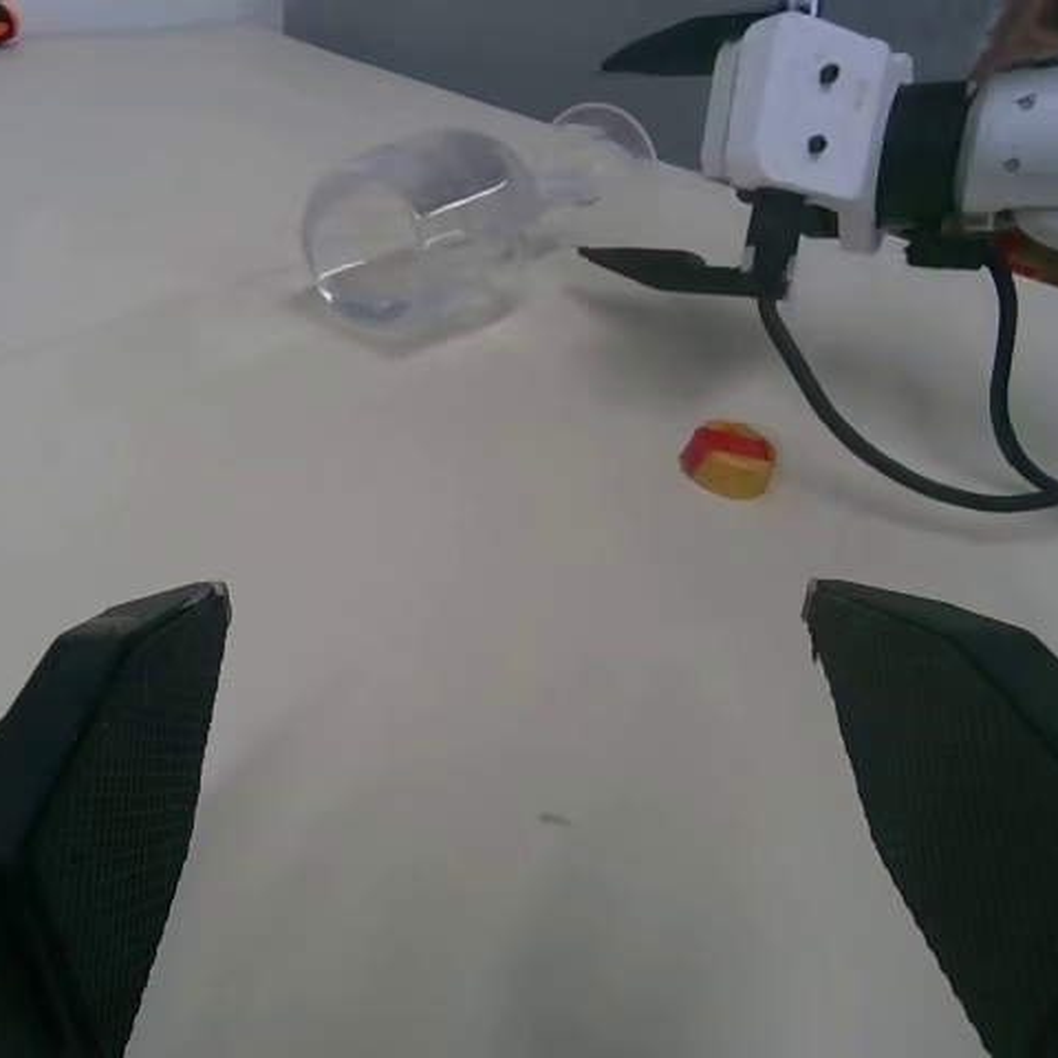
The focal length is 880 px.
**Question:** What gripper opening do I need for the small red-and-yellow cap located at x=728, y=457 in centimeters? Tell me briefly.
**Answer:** 2.9 cm wide.

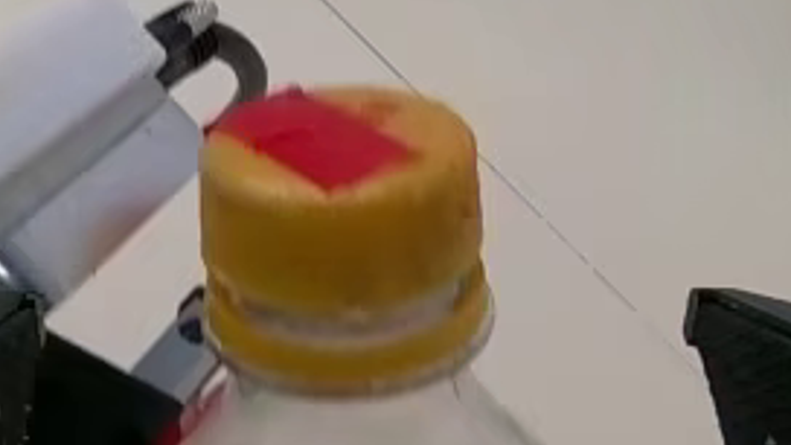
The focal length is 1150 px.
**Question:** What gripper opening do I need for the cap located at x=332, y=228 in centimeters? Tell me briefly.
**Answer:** 2.6 cm wide.

